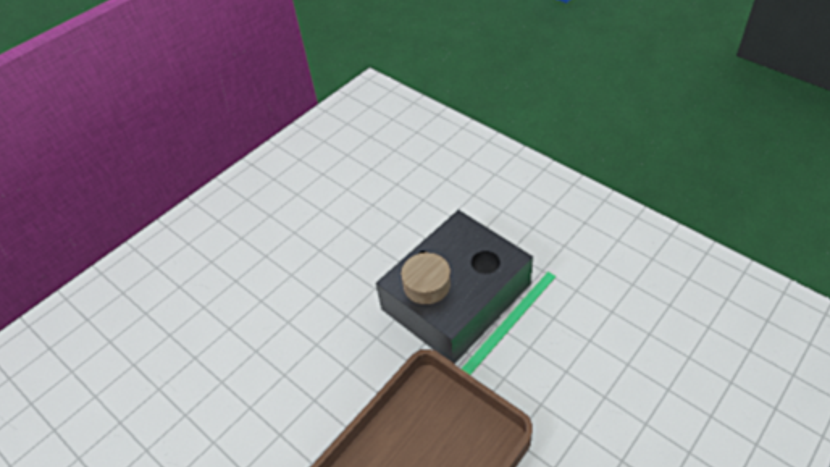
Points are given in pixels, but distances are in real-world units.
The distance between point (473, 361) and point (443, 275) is 89 mm.
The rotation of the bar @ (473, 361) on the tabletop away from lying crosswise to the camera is 48 deg.
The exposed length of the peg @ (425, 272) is 20 mm.
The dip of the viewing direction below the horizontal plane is 50 deg.
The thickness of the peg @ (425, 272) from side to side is 46 mm.
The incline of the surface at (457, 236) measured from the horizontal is 0 deg.
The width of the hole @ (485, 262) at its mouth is 30 mm.
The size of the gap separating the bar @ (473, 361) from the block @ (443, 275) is 5 mm.
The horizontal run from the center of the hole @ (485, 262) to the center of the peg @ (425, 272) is 63 mm.
